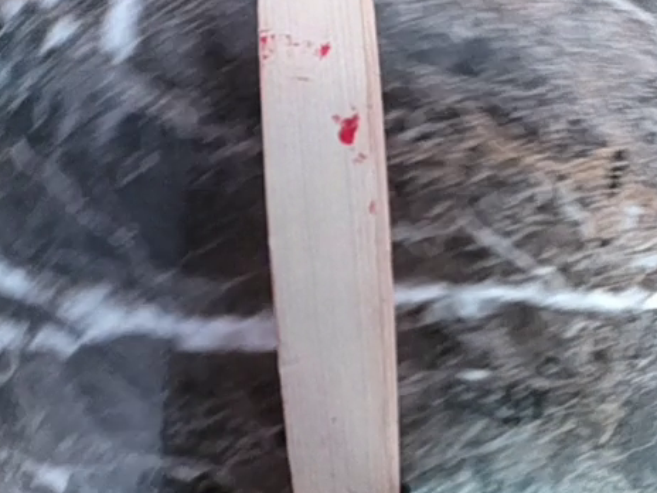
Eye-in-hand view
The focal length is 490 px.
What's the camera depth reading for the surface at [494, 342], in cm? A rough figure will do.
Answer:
9 centimeters
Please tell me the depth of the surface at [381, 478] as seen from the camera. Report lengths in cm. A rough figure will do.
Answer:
7 centimeters
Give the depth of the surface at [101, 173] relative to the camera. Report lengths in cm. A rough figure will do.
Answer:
8 centimeters
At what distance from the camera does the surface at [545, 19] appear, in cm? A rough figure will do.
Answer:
9 centimeters
